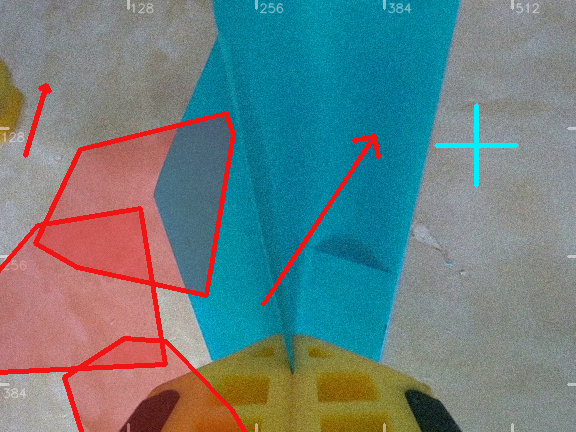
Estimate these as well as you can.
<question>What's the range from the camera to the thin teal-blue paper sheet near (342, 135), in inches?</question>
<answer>about 4.8 in</answer>
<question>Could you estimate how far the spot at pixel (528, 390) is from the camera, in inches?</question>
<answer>about 3.6 in</answer>
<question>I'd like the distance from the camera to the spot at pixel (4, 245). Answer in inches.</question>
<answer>about 7.1 in</answer>
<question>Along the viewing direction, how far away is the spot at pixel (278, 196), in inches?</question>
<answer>about 4.9 in</answer>
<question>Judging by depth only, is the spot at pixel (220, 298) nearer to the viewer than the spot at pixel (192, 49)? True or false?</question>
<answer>true</answer>
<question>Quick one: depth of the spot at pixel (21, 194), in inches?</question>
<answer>about 7.3 in</answer>
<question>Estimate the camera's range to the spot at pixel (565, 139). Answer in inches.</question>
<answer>about 4.0 in</answer>
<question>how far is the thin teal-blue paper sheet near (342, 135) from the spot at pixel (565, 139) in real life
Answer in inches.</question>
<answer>about 2.6 in</answer>
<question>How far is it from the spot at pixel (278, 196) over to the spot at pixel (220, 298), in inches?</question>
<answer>about 1.6 in</answer>
